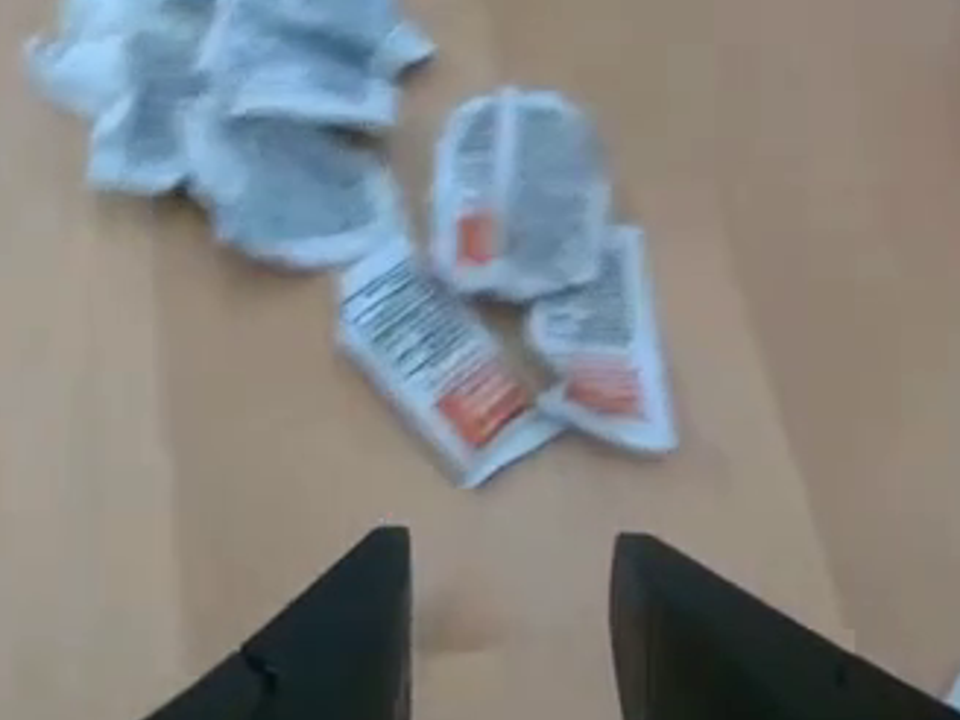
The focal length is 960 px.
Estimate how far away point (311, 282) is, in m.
0.228
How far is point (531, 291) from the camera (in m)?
0.219
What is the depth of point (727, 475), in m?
0.214
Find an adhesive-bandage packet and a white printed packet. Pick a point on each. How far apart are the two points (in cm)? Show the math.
Adhesive-bandage packet: at (522, 180), depth: about 22.5 cm
White printed packet: at (417, 340), depth: about 21.7 cm
Offset in the image plane: about 4.6 cm
Depth offset = 22.5 - 21.7 = 0.8 cm
Distance = sqrt(offset in the image plane^2 + depth offset^2) = sqrt(4.6^2 + 0.8^2) = 4.7 cm
